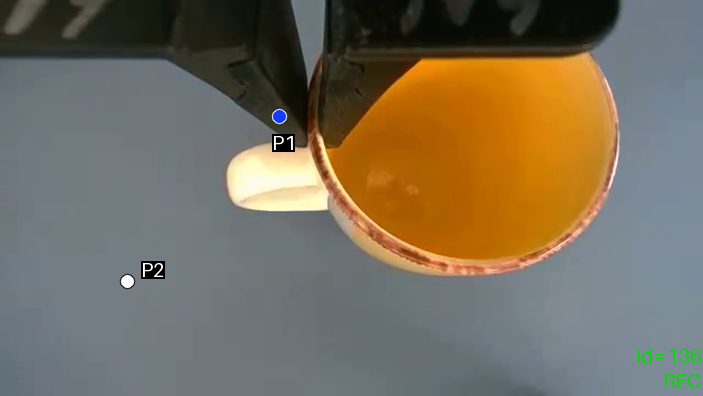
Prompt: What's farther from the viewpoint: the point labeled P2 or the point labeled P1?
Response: That would be the point labeled P2.

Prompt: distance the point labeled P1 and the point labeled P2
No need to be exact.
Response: Just about 0.17m.

